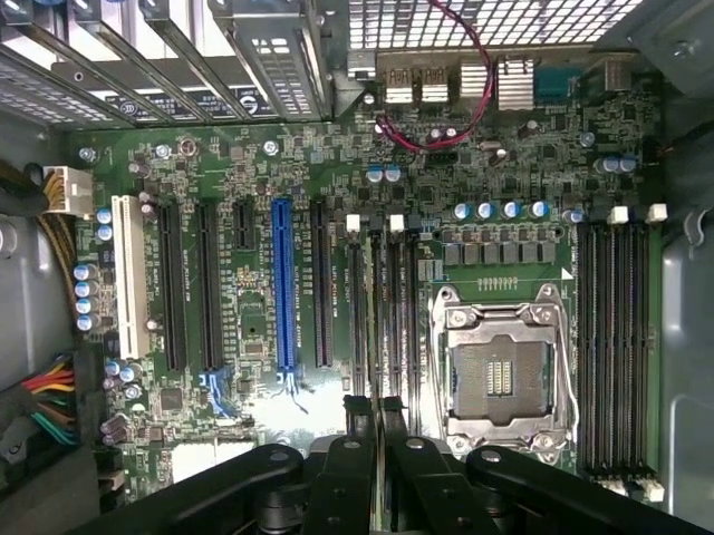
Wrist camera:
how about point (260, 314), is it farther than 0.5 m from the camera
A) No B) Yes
A
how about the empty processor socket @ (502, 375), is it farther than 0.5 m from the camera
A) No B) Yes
A
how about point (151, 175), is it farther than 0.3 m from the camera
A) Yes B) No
B
